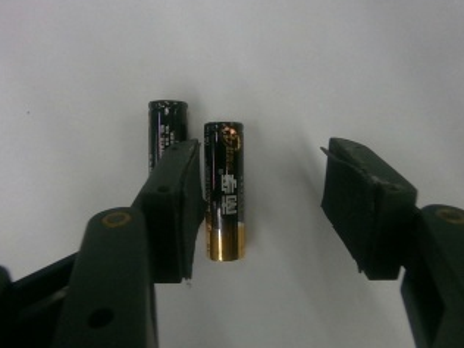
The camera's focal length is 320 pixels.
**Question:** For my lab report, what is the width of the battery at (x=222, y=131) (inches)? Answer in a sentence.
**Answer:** I'd put it at 0.5 inches.

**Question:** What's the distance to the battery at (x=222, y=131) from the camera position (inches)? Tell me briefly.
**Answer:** Roughly 4.3 inches.

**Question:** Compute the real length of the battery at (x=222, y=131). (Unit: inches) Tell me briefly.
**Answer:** 1.9 inches, roughly.

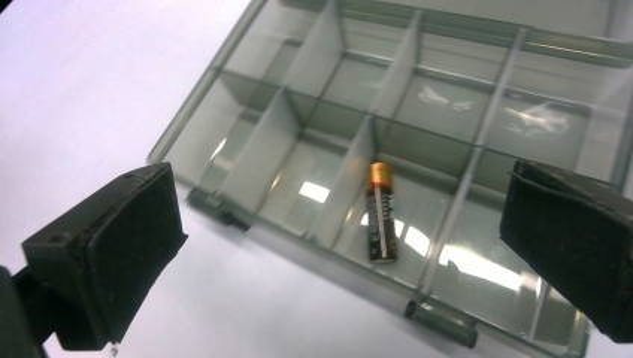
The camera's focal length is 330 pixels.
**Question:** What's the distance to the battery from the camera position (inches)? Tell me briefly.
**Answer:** Roughly 6.2 inches.

